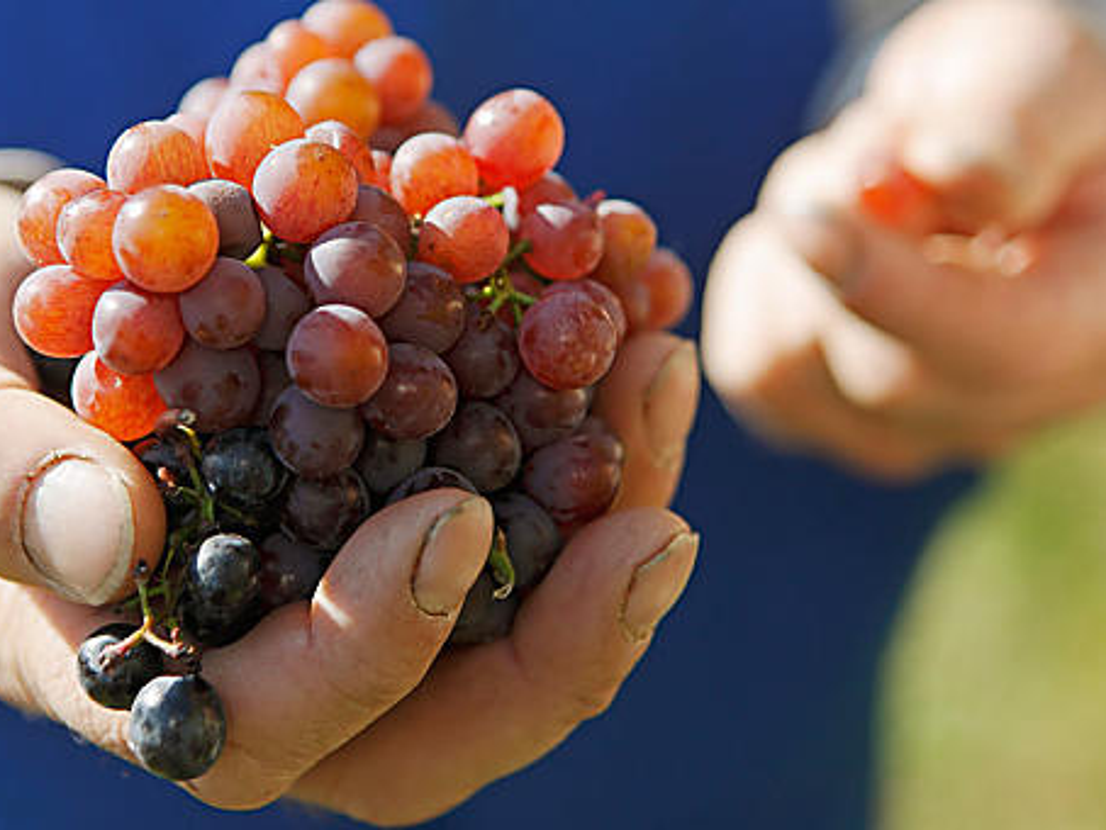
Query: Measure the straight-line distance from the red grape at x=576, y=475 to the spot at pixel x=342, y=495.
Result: About 0.037 m, straight-line.
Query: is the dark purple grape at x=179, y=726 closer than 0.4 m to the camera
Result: Yes
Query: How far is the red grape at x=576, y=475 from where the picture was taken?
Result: 0.294 m, roughly.
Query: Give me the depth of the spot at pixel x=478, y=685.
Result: That's 0.302 m.
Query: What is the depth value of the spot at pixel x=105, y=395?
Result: The camera is 0.279 m from the spot at pixel x=105, y=395.
